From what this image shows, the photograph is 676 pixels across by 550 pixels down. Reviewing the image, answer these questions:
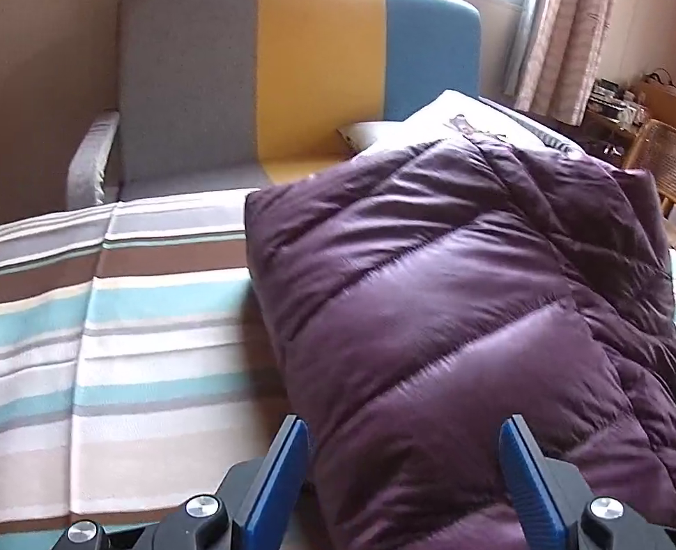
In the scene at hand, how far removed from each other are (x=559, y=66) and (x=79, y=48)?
1686mm

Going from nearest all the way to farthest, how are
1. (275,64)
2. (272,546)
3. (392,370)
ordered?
1. (272,546)
2. (392,370)
3. (275,64)

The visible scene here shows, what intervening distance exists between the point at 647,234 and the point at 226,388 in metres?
0.28

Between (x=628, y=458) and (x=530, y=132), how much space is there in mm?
1055

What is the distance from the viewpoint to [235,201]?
1.558 ft

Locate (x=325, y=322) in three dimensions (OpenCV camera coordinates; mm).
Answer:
(-6, 23, 206)

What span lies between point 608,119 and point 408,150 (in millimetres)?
1687

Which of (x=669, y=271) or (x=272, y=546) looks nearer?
(x=272, y=546)

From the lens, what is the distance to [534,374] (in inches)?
6.15

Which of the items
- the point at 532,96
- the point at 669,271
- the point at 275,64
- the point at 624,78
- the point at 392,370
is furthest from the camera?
the point at 624,78

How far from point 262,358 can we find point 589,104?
1823mm

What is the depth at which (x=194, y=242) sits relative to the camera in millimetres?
397

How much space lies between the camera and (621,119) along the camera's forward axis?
147.9 centimetres

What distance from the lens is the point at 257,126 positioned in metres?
1.06

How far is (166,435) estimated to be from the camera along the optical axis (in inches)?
8.81

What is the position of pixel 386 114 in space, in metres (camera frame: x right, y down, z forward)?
(0.127, -0.463, 1.181)

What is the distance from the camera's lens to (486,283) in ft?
0.63

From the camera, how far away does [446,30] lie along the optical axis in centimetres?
115.2

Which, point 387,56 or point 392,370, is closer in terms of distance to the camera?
point 392,370

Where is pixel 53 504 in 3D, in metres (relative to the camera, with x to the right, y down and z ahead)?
(-0.165, 0.118, 0.176)

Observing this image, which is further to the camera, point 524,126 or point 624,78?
point 624,78

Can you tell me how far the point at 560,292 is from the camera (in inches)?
7.44

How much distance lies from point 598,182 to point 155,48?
1045mm
